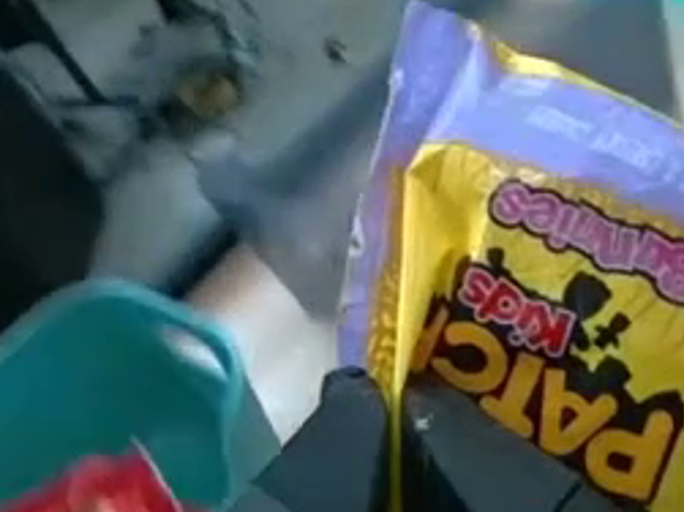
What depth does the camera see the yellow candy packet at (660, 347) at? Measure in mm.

Close to 104 mm.

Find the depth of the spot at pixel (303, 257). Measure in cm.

The camera is 36.6 cm from the spot at pixel (303, 257).

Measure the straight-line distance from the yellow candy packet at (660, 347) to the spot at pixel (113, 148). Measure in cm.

329.1 cm or so.

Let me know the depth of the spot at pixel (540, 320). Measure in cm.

Roughly 10.6 cm from the viewpoint.

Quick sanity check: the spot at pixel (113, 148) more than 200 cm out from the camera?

yes

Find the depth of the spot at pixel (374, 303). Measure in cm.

Approximately 10.9 cm.

